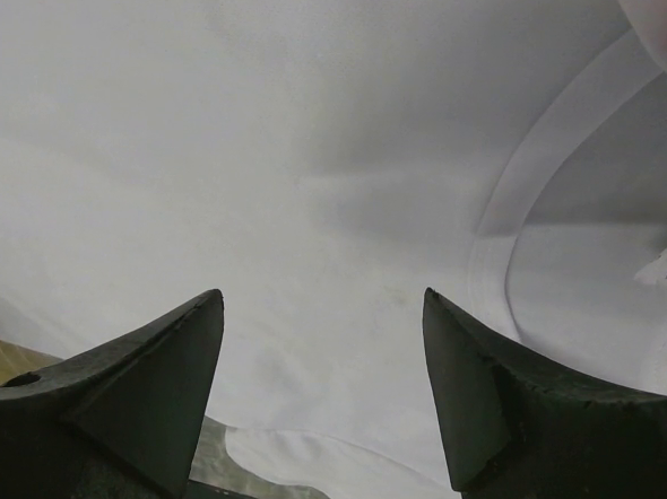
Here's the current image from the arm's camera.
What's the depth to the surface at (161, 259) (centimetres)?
24.0
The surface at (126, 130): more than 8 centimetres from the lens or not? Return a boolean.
true
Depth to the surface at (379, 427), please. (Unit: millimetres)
281
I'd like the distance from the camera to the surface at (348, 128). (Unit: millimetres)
155
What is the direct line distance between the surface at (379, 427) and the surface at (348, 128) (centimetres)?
20.1
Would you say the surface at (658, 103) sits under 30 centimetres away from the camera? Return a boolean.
true
